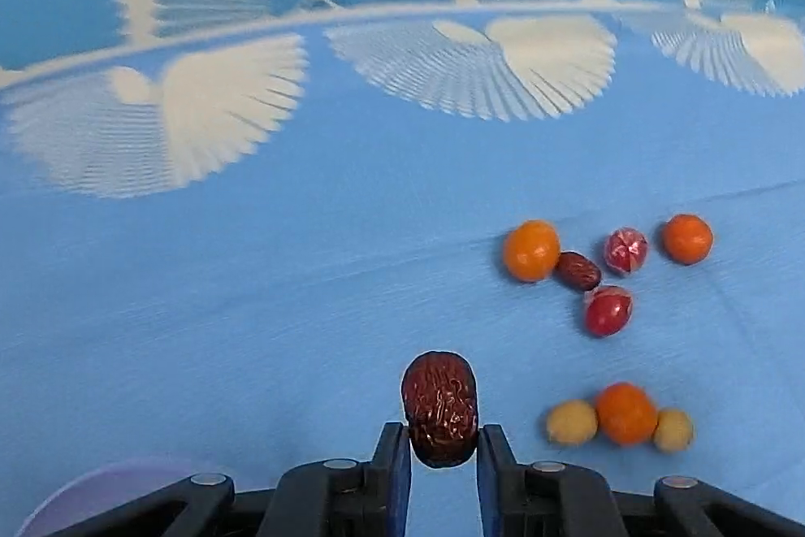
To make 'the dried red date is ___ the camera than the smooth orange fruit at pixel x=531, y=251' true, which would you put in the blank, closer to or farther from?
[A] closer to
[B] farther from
A
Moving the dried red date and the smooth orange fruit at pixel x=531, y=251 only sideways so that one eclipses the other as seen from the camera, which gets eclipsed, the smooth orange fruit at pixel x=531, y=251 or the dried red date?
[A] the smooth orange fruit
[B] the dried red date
A
